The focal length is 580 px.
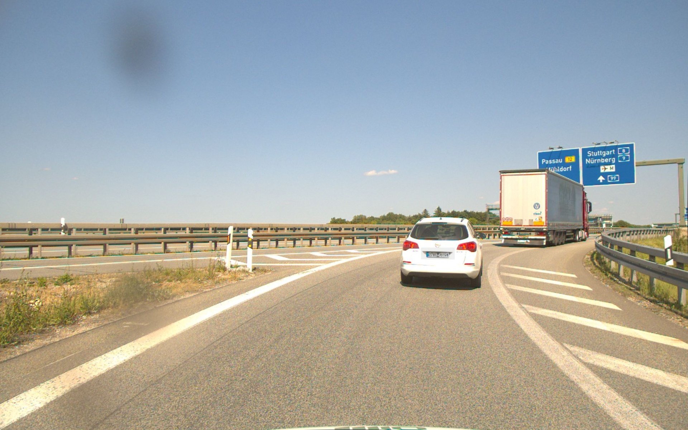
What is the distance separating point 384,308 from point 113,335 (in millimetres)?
4290

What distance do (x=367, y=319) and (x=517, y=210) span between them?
24.4 meters

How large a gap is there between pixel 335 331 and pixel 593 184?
60434 mm

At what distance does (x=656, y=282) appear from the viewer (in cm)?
1303

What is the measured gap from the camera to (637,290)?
1305 centimetres

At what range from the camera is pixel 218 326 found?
7.59 meters

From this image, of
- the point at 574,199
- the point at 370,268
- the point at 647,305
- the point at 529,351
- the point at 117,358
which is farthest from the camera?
the point at 574,199

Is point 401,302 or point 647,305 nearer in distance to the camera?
point 401,302

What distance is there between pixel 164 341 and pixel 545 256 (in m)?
19.1

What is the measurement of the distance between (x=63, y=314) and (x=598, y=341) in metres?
6.94

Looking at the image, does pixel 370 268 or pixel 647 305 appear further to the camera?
pixel 370 268

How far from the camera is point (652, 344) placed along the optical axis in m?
7.31

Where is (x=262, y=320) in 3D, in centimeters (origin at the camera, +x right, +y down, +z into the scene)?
(-125, 148, 827)

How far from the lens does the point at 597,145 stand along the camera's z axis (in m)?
61.7

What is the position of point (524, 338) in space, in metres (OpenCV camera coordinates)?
(2.27, 1.57, 7.49)

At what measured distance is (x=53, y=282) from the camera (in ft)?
37.6

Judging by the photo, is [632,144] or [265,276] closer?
[265,276]

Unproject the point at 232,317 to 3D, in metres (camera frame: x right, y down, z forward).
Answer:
(-1.70, 1.46, 8.38)

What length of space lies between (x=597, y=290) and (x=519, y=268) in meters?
4.94

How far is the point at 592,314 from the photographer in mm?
9611

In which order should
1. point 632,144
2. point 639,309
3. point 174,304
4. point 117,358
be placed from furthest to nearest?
1. point 632,144
2. point 639,309
3. point 174,304
4. point 117,358

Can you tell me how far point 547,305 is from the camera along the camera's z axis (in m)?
10.4

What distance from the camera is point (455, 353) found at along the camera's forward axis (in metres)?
6.63
